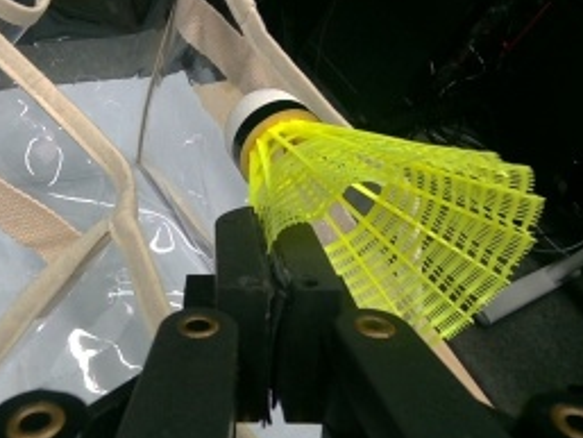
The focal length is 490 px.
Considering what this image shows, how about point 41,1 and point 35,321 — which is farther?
point 41,1

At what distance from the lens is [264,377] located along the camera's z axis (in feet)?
0.264

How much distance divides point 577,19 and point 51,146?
34.12 inches

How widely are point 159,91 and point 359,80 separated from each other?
1221mm

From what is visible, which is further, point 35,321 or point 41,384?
point 41,384

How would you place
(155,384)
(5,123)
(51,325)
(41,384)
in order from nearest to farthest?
(155,384)
(41,384)
(51,325)
(5,123)

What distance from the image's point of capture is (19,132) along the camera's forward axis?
1.203 feet

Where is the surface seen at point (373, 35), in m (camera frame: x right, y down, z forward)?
(0.229, -0.532, 1.474)

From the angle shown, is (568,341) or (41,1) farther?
(568,341)

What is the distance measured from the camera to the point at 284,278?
0.083 m

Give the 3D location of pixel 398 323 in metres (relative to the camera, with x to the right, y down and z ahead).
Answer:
(0.015, 0.015, 0.075)

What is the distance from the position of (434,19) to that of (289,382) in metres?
1.554

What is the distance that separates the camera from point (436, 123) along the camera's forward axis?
1.797 m

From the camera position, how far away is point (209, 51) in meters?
0.280

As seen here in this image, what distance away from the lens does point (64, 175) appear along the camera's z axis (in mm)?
366

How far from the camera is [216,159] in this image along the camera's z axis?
0.453 meters

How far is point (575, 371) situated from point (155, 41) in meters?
1.440

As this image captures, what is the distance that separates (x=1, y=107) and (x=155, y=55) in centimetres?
15.3

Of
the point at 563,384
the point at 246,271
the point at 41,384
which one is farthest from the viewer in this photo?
the point at 563,384

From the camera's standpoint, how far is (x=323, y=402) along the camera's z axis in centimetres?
8.1

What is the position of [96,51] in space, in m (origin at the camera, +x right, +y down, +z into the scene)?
(-0.141, -0.122, 0.339)

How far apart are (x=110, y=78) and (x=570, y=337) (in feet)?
4.716

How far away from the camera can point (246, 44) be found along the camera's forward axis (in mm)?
250
